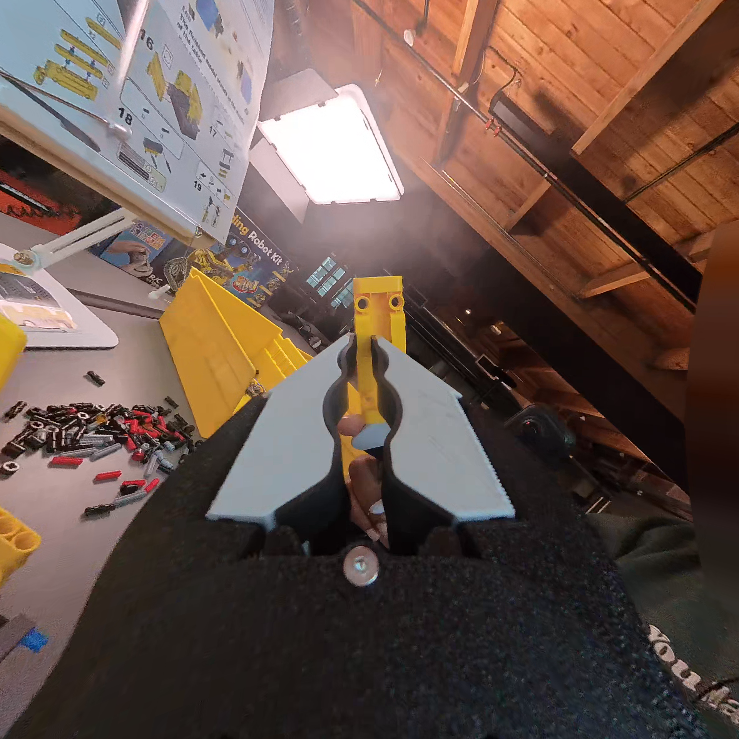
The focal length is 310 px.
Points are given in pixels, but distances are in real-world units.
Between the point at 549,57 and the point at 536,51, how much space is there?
0.405 ft

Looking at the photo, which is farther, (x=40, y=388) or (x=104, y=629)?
(x=40, y=388)

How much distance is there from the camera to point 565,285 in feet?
12.783

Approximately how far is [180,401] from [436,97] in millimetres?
4222

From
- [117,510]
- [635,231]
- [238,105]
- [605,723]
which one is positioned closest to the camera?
[605,723]

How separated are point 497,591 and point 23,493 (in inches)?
10.41

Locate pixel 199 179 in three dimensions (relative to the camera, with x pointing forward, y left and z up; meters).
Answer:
(0.334, 0.183, 0.205)

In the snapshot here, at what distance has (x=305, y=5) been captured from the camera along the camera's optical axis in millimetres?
3266

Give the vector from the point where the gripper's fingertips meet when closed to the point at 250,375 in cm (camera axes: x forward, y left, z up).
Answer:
(17.8, 12.7, -2.0)

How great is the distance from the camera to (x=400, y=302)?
5.77 inches

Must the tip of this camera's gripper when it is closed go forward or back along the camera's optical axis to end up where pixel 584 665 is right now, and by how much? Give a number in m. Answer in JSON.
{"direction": "back", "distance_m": 0.111}

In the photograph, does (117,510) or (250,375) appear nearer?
(117,510)

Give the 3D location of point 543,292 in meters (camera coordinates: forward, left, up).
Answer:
(3.926, -2.205, 0.972)

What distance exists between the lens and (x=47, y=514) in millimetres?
185

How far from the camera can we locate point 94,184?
0.815 feet

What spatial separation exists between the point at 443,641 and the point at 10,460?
0.904 ft

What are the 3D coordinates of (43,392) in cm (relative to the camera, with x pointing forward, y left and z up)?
(24.5, 25.8, -1.8)

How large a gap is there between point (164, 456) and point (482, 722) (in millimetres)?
324

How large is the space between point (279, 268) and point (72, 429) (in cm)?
58.1

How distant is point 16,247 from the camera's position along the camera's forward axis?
36.7 cm

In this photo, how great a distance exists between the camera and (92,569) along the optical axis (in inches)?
7.10

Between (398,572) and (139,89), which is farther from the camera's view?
(139,89)

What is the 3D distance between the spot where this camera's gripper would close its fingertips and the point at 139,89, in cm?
29.1

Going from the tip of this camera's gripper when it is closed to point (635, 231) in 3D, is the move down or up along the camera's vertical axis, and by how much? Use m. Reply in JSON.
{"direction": "up", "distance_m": 1.081}

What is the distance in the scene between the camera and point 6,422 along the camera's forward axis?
20.7 centimetres

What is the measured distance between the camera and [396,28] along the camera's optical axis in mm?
3034

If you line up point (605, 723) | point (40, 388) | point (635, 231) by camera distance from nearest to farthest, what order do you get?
1. point (605, 723)
2. point (40, 388)
3. point (635, 231)
